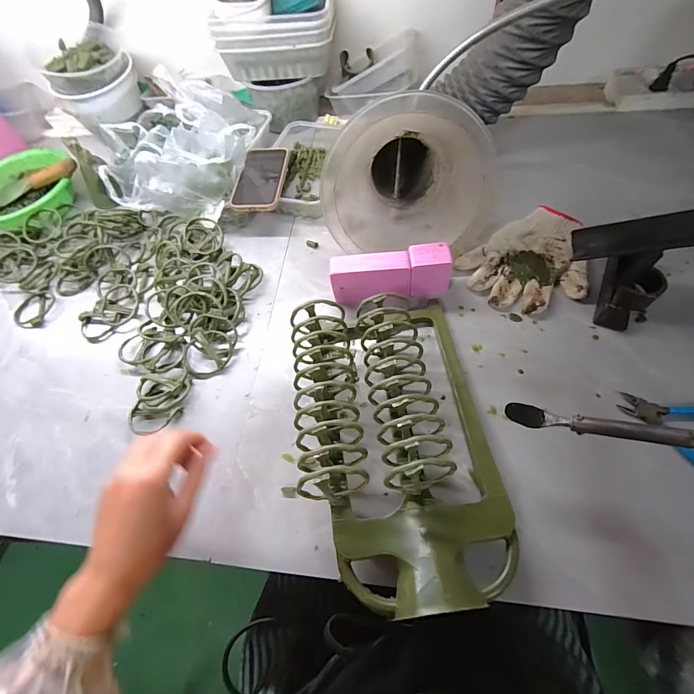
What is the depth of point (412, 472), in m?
0.34
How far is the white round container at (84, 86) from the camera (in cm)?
73.2
